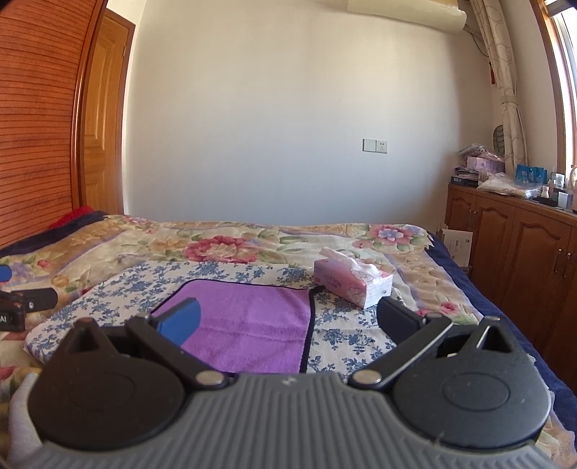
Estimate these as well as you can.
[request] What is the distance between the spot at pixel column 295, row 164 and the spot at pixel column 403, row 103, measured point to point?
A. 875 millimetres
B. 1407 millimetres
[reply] A. 875 millimetres
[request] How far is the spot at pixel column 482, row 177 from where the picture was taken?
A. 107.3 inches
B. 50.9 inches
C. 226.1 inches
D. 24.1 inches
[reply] B. 50.9 inches
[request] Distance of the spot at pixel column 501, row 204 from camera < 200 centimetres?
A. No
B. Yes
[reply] B. Yes
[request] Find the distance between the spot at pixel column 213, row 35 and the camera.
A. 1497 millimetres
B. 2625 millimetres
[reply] A. 1497 millimetres
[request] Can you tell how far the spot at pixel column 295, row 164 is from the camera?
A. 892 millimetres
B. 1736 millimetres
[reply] B. 1736 millimetres
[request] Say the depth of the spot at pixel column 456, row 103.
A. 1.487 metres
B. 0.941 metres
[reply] A. 1.487 metres
